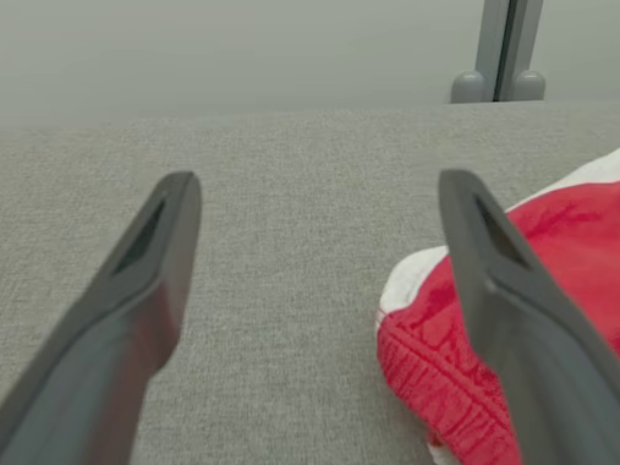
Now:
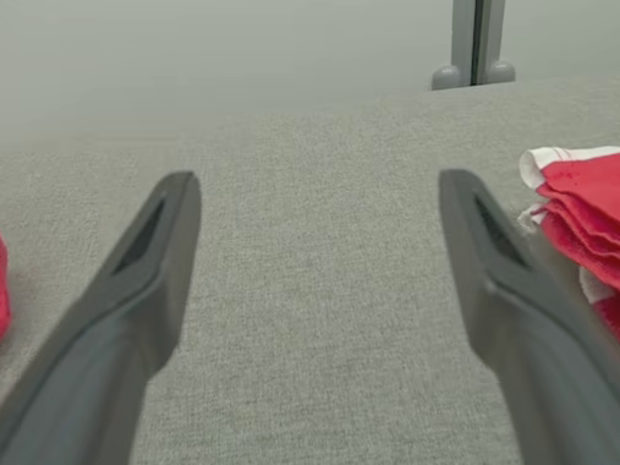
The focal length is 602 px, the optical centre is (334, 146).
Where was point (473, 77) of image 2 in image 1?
[498, 87]
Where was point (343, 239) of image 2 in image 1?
[350, 306]
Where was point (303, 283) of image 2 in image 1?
[294, 372]
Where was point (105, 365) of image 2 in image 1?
on the gripper
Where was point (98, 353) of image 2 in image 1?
on the gripper
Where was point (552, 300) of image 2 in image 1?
on the gripper
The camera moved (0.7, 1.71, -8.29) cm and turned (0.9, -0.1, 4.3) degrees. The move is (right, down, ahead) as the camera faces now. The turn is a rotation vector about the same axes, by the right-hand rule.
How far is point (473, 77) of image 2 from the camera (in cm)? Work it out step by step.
Match in image 1: (498, 87)
Lens distortion: small
Without the rotation = (498, 87) rotated by (-0.9, 0.1, -4.3) degrees = (494, 84)
Parallax in x = 494 - 473 = 21 px
Pixels from centre = 494 - 334 = 160 px
Depth = (focal length * move right - pixels from centre * move ahead) / parallax = (602 * 0.7 - 160 * (-8.29)) / 21 = (421.4 - (-1326.4)) / 21 = 1747.8 / 21 = 83.2 cm
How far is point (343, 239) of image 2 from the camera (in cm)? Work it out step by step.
Match in image 1: (350, 306)
Lens distortion: small
Without the rotation = (350, 306) rotated by (-0.9, 0.1, -4.3) degrees = (363, 314)
Parallax in y = 314 - 239 = 75 px
Pixels from centre = 314 - 146 = 168 px
Depth = (focal length * move down - pixels from centre * move ahead) / parallax = (602 * 1.71 - 168 * (-8.29)) / 75 = (1029.42 - (-1392.72)) / 75 = 2422.14 / 75 = 32.3 cm
